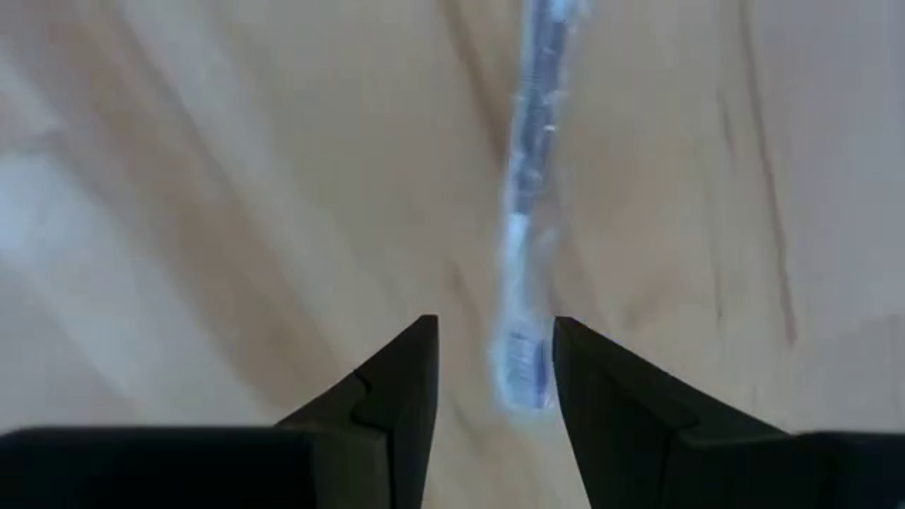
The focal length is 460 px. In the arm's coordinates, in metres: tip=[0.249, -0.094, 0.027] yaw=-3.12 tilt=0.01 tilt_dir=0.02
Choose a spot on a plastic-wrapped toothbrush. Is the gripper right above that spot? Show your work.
Plastic-wrapped toothbrush: at (523, 341)
Spot straight below the gripper: (487, 269)
Error right in the image: about 0.013 m
Error up in the image: about -0.026 m
Image right, in the arm's axes = (cos(yaw), sin(yaw)) = (cos(-3.12), sin(-3.12)) = (-1.000, -0.022)
Image up, in the arm's axes = (-sin(yaw), cos(yaw)) = (0.022, -1.000)
Move = error right * image right + error up * image up = 0.013 * (-1.000, -0.022) + (-0.026) * (0.022, -1.000) = (-0.014, 0.026) m
Goal = tip + move = (0.249, -0.094) + (-0.014, 0.026) = (0.235, -0.068) m
Distance to move = sqrt((-0.014)^2 + 0.026^2) = 0.030 m
Lined up (within 0.02 m)? 0.030 >= 0.02, so no
